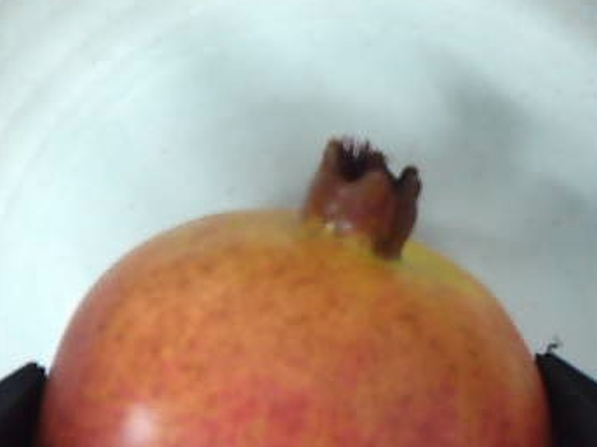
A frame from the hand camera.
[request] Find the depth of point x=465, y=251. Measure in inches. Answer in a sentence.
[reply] From the lens, point x=465, y=251 is about 6.2 inches away.
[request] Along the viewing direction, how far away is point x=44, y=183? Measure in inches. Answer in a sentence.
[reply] The camera is separated from point x=44, y=183 by 6.9 inches.
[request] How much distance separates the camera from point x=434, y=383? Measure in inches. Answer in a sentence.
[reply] Relative to the camera, point x=434, y=383 sits at a depth of 3.5 inches.
